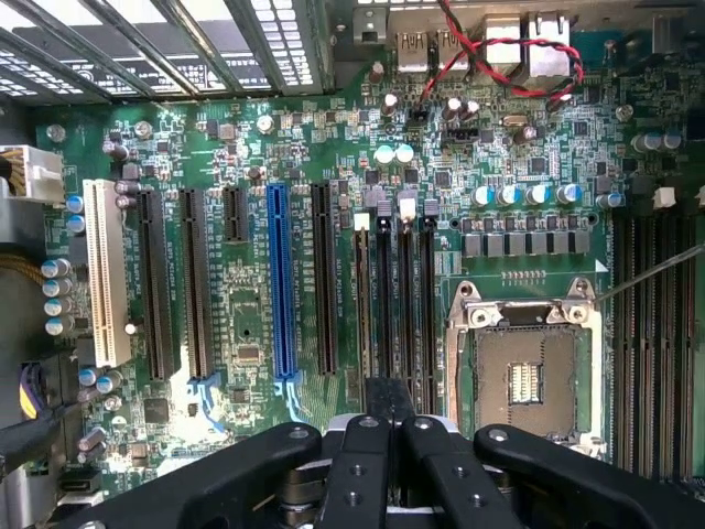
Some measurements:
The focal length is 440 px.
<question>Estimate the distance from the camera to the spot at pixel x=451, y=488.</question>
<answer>~8.0 cm</answer>
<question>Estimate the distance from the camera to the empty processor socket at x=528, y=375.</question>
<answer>~21.2 cm</answer>
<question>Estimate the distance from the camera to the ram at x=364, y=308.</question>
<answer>~21.0 cm</answer>
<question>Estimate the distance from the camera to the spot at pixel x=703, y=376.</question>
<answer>~21.3 cm</answer>
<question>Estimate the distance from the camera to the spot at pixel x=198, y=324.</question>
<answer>~20.5 cm</answer>
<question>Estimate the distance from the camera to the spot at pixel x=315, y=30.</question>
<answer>~14.5 cm</answer>
